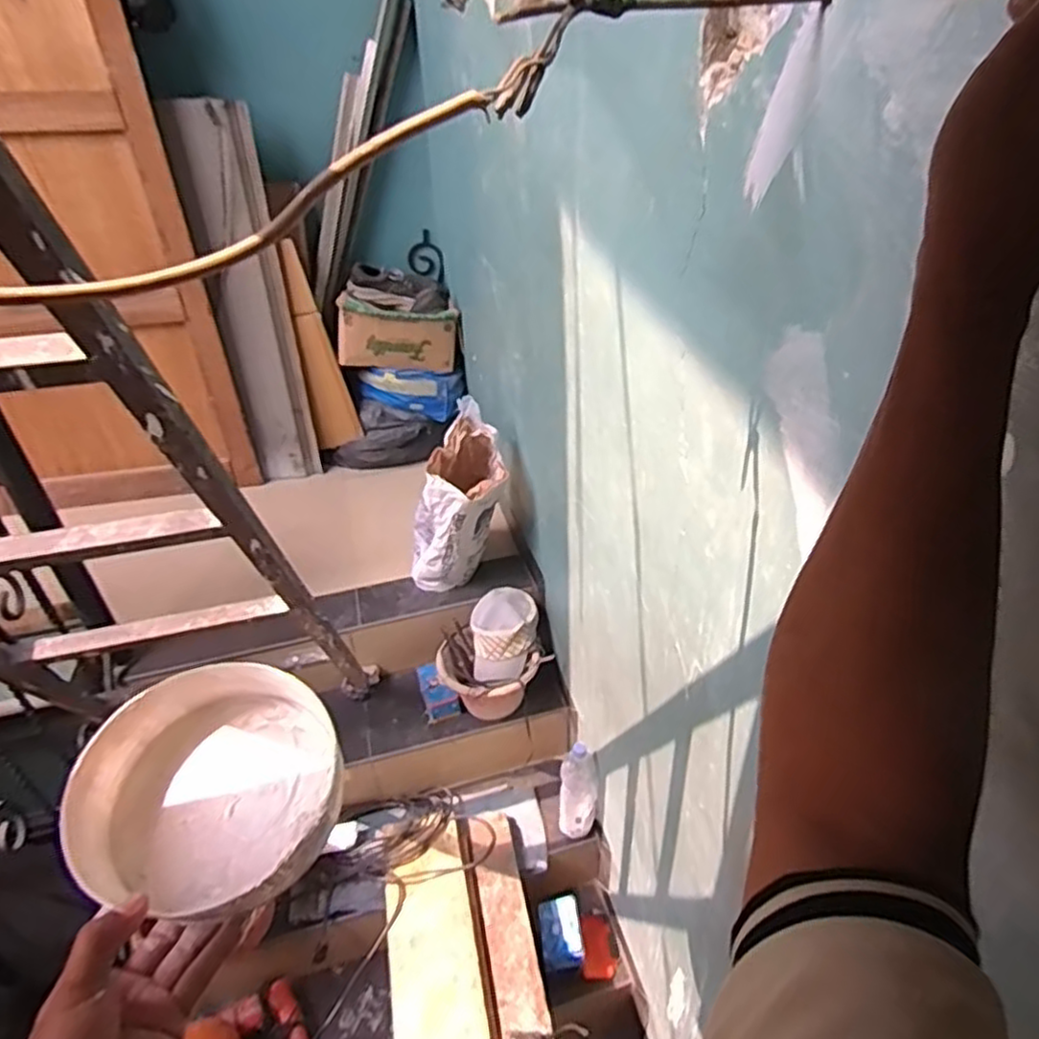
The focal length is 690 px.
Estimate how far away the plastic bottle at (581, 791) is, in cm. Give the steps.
Opposite edges: (580, 741), (578, 839)
True size ~ 24.2 cm
Size in the image = sqrt((580 - 578)**2 + (839 - 741)**2) = 98 px
Depth = focal length * true size / size in the image = 690 * 24.2 / 98 = 170.4 cm
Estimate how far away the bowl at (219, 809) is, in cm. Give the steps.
Opposite edges: (63, 792), (344, 792)
True size ~ 22.0 cm
Size in the image = 344 - 63 = 281 px
Depth = focal length * true size / size in the image = 690 * 22.0 / 281 = 54.0 cm
